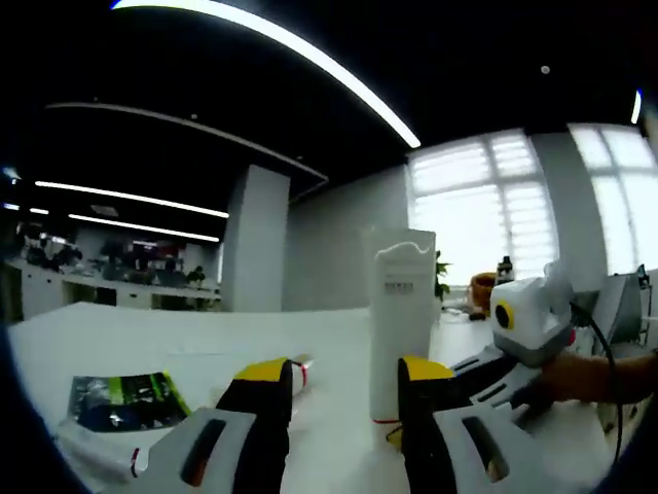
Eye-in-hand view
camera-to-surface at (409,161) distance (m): 2.6
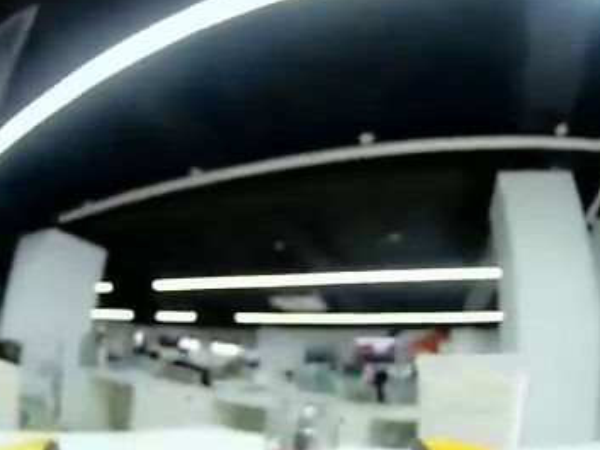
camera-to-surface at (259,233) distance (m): 4.3
